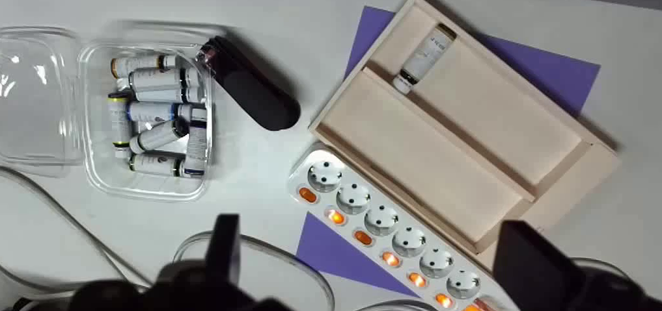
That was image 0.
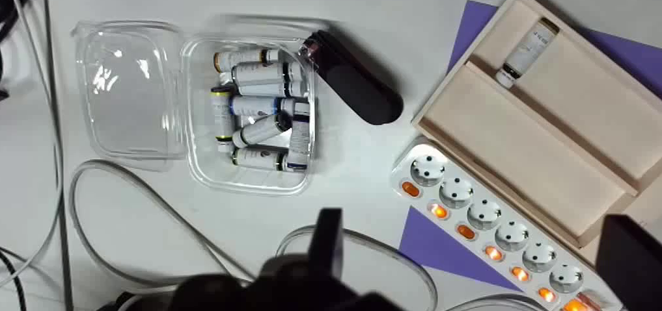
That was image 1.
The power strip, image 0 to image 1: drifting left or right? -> right
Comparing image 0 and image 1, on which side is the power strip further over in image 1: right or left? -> right
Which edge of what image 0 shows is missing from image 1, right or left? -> right
